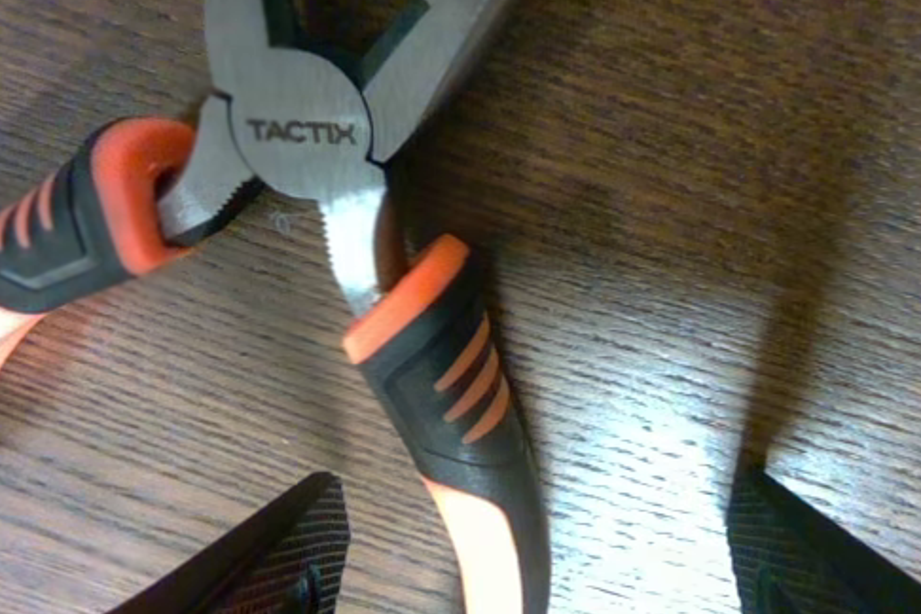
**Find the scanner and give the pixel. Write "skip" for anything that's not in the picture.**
skip

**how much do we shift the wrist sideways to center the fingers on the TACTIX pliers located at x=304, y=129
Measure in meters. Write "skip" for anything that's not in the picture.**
0.025 metres left.

